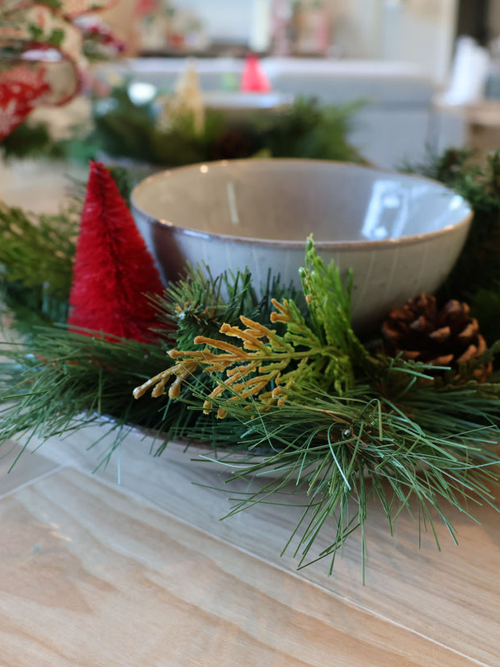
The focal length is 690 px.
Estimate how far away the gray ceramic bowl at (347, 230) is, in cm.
42.2
